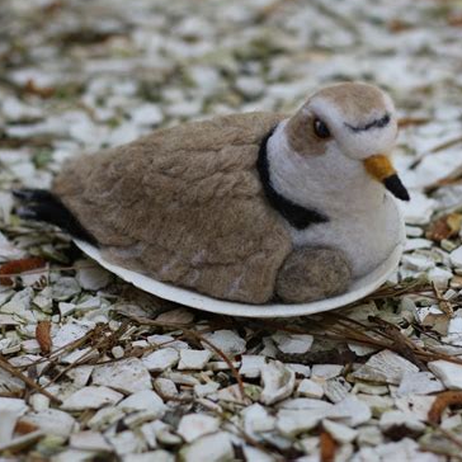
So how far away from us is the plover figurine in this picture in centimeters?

47.0

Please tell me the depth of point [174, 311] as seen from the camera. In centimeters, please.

49.4

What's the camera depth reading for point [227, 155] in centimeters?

47.7

